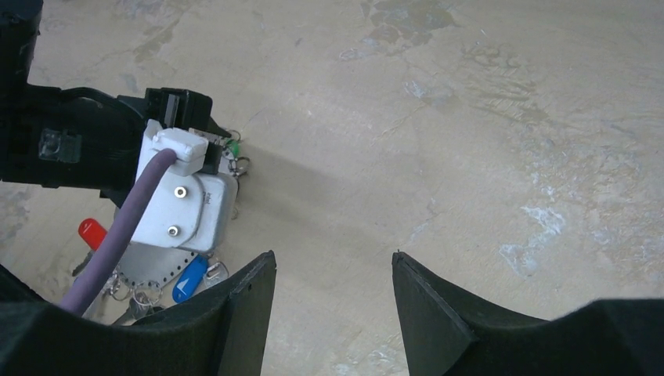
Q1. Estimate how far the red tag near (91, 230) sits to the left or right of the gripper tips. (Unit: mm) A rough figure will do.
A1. Left by 269mm.

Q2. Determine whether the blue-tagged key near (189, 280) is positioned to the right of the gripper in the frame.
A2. No.

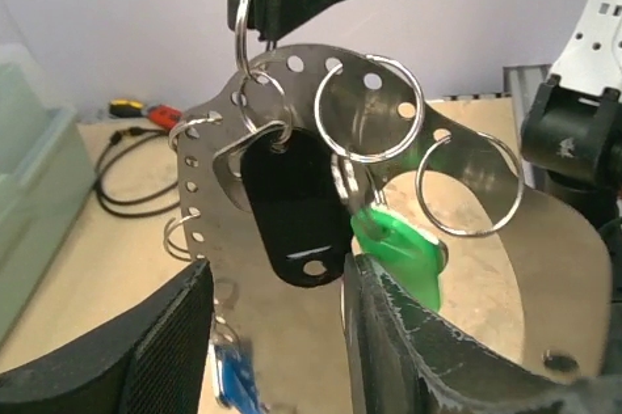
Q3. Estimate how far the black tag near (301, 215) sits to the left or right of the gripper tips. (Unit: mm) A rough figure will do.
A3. Right by 4mm.

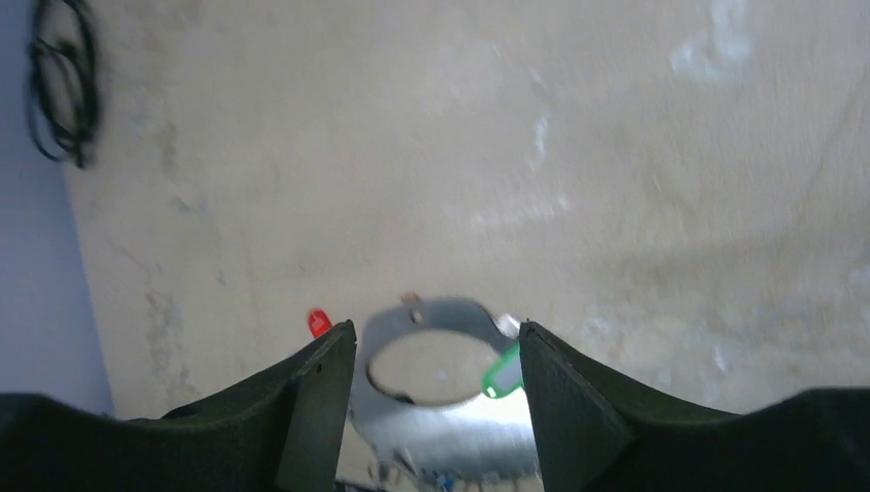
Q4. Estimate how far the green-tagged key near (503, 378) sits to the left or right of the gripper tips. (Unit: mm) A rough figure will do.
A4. Right by 37mm.

